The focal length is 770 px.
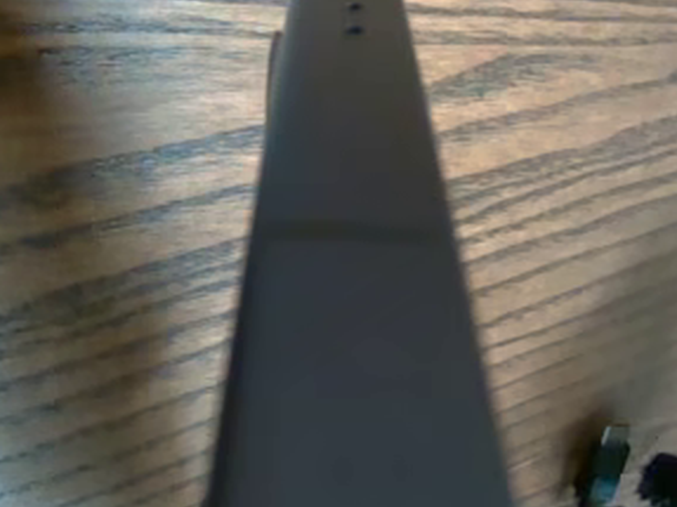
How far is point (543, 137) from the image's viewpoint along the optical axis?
0.18 m

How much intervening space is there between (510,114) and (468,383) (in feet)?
0.44

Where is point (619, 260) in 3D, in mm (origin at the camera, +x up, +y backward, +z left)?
(-2, -217, -77)

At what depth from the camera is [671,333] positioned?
9.81 inches

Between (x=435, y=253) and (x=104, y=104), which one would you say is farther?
(x=104, y=104)

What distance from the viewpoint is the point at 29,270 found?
0.397 feet

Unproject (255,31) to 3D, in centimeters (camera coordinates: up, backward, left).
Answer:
(3.8, -12.8, 1.4)

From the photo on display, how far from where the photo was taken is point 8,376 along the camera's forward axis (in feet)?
0.41

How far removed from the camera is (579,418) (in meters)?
0.24

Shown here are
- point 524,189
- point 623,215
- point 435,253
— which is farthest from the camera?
point 623,215

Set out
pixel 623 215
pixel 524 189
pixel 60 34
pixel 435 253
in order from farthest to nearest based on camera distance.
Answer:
pixel 623 215 > pixel 524 189 > pixel 60 34 > pixel 435 253

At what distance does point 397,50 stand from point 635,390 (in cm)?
20.1

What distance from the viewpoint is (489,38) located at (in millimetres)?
159

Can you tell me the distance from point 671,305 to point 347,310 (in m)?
0.22

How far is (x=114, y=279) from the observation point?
13.0cm

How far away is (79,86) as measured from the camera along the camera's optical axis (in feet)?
0.38

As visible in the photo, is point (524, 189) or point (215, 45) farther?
point (524, 189)

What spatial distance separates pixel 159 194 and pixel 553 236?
0.352 ft

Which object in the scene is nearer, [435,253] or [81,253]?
[435,253]

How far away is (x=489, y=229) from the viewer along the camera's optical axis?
0.18 metres

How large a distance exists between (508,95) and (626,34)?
0.04m

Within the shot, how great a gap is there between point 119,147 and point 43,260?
2.2 cm

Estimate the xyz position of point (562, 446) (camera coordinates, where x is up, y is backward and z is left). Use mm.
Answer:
(-58, -237, -66)
